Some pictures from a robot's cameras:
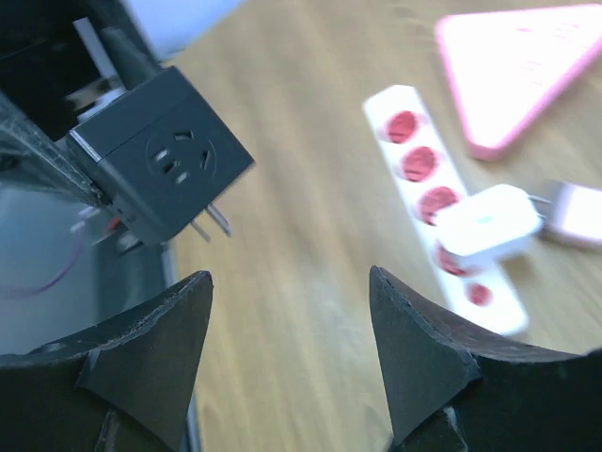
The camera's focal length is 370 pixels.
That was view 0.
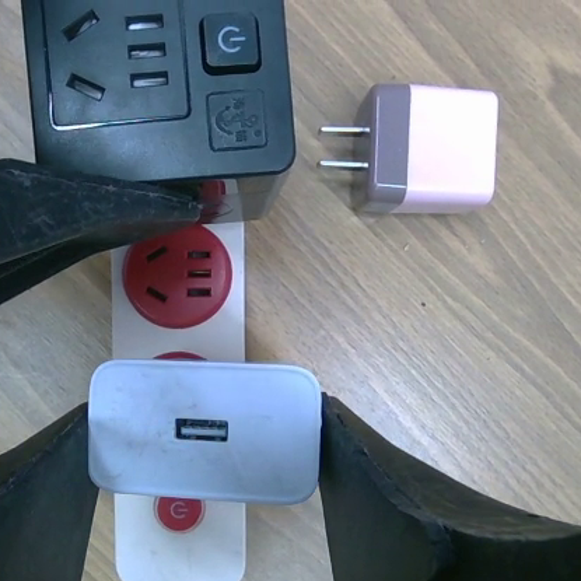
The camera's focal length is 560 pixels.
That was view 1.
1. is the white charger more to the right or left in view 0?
Right.
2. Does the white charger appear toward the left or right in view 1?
Left.
